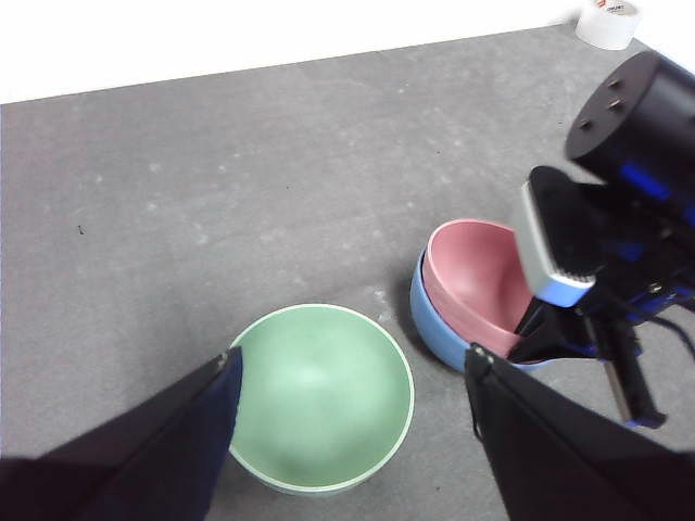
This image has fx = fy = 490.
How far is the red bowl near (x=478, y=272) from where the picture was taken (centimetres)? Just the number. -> 49.0
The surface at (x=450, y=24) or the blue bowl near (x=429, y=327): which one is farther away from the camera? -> surface at (x=450, y=24)
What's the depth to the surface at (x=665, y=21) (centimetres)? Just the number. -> 98.5
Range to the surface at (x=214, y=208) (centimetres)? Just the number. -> 58.0
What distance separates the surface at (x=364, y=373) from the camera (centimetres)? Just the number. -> 42.3
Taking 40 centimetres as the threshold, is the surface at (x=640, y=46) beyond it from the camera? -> yep
